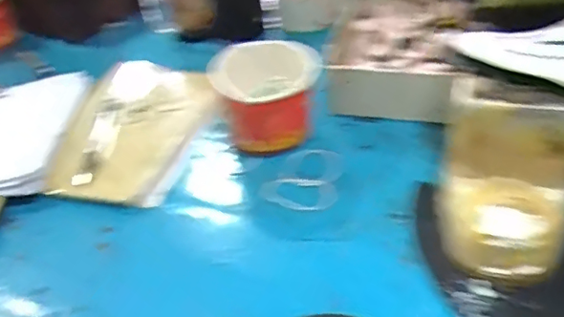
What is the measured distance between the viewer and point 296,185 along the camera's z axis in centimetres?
55.6

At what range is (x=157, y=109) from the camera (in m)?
0.682

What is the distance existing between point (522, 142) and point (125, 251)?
36.3 centimetres

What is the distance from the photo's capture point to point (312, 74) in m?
0.575

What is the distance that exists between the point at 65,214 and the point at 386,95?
0.358 meters

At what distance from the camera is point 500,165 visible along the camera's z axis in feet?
1.578

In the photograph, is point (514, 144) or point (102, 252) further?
point (102, 252)

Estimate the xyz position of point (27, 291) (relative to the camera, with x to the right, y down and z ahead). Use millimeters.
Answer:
(-222, 116, 490)

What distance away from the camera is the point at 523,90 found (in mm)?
463

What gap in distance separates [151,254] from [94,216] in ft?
0.253

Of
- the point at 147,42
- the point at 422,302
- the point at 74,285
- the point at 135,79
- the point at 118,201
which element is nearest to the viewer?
the point at 422,302

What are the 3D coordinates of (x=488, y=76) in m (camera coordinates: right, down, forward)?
(0.177, -0.070, 0.480)

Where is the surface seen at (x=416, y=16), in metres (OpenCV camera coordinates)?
(0.183, -0.193, 0.764)

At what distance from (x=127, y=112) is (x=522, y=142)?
0.444m

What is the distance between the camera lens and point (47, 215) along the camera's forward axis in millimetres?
555

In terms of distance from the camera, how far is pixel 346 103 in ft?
2.081

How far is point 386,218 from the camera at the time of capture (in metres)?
0.520

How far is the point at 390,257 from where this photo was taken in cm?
48.3

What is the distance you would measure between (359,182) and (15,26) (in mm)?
665

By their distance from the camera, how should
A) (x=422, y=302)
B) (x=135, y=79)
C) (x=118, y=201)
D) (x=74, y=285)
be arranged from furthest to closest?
(x=135, y=79)
(x=118, y=201)
(x=74, y=285)
(x=422, y=302)

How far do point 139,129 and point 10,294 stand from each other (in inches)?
9.28

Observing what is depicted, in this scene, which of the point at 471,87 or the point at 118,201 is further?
the point at 118,201

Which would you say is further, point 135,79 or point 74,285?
point 135,79
